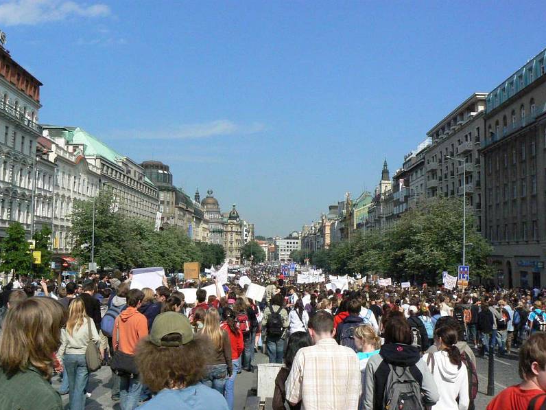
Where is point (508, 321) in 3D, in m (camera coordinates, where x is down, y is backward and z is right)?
(3.50, -19.82, 7.08)

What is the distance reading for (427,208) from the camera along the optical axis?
57.8 metres

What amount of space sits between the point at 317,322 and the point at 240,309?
739 centimetres

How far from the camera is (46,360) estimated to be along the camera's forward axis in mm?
3407

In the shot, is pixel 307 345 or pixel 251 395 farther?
pixel 251 395

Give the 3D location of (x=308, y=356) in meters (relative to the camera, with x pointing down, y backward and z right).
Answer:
(1.31, -5.70, 0.31)

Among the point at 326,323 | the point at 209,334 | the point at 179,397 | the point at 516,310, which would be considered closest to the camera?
the point at 179,397

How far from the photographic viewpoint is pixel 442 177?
77.1 meters

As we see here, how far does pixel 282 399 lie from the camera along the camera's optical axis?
597cm

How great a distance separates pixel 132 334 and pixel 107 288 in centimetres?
1107

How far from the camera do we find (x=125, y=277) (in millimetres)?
35021

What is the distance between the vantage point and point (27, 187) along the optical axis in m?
56.7

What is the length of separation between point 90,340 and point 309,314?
7648 mm

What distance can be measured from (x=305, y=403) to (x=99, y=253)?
173 ft

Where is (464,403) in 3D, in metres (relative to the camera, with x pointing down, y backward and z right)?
(1.90, -6.32, 1.84)

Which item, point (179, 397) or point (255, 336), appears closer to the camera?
point (179, 397)

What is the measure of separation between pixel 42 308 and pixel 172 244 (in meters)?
75.1

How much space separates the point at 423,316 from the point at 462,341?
30.6ft

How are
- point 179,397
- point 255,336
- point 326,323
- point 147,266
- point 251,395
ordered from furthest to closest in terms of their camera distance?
point 147,266, point 255,336, point 251,395, point 326,323, point 179,397

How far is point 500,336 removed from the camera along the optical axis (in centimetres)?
1910

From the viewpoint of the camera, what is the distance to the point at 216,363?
8.58m

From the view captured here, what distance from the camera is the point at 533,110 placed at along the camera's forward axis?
5153cm

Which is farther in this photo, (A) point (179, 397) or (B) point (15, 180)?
(B) point (15, 180)
